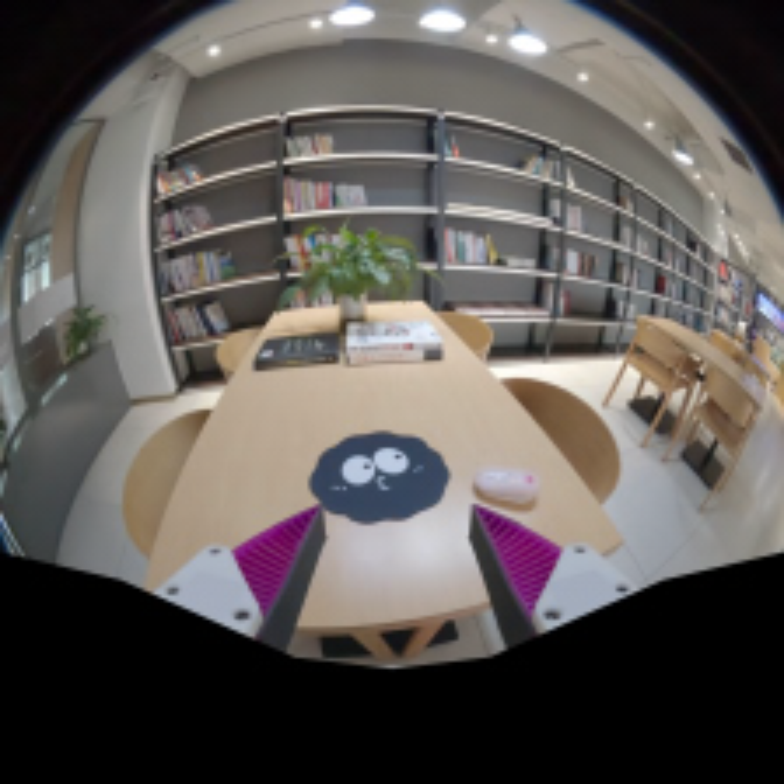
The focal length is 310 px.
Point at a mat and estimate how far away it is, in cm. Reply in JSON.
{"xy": [376, 477], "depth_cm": 47.2}
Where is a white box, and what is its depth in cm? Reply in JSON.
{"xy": [393, 344], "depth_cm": 82.8}
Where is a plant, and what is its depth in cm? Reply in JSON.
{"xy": [355, 260], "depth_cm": 90.2}
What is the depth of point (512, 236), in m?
2.29
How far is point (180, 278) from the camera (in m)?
1.86
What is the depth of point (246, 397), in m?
0.69
